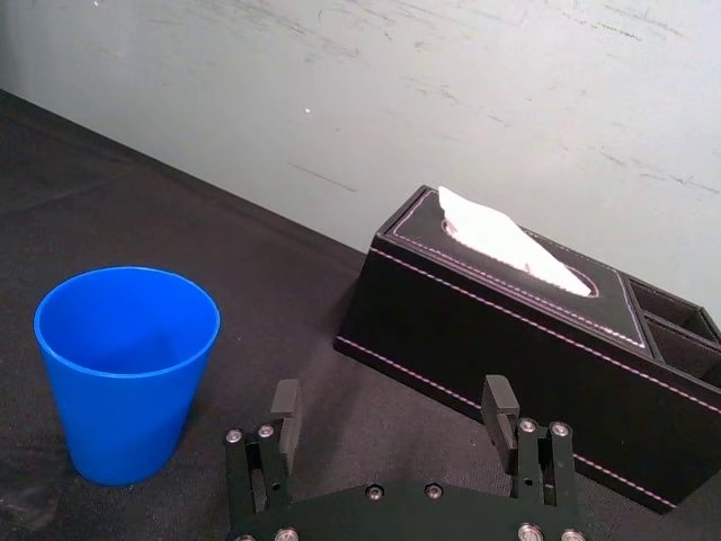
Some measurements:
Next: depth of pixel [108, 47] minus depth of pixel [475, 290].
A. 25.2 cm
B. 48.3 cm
B

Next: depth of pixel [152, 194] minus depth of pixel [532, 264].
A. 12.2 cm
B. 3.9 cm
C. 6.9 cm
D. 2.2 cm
A

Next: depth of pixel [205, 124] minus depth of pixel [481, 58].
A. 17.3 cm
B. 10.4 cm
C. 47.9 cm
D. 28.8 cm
A

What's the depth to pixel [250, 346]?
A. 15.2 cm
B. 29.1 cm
B

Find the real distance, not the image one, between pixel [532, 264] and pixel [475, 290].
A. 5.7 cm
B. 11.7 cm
A

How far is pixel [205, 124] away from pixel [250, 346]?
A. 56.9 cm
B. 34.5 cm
A

